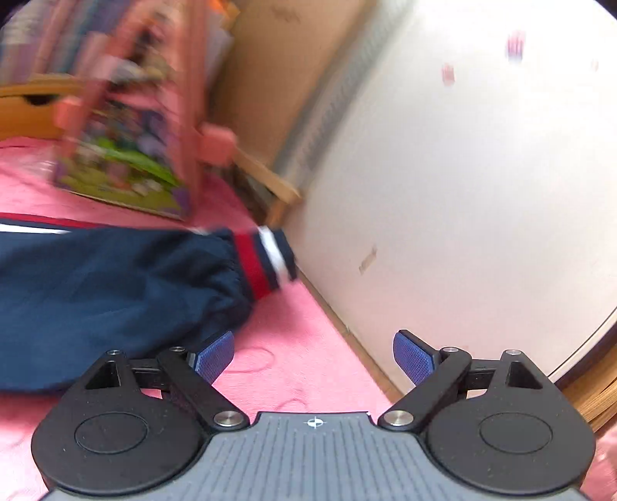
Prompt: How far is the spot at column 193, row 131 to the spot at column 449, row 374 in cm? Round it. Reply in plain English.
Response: 28 centimetres or so.

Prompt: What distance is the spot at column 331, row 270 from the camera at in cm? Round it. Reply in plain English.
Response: 28 centimetres.

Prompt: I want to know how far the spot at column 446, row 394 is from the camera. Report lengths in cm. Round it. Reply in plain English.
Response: 7 centimetres from the camera.

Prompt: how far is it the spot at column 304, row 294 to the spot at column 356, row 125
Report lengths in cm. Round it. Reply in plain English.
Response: About 16 centimetres, straight-line.

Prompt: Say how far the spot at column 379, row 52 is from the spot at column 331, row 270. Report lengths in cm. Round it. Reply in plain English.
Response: About 22 centimetres, straight-line.

